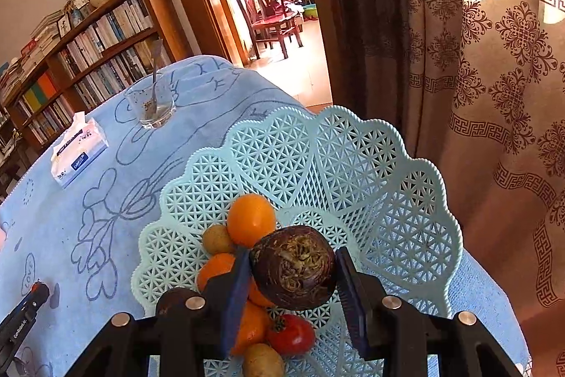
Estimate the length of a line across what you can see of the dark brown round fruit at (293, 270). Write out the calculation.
Real span ≈ 3.9 cm
Opposite edges: (289, 226), (298, 311)
Apparent span = √((298 - 289)² + (311 - 226)²) = 85 px
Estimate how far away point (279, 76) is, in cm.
212.3
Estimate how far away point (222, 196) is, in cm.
21.3
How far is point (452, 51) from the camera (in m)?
0.55
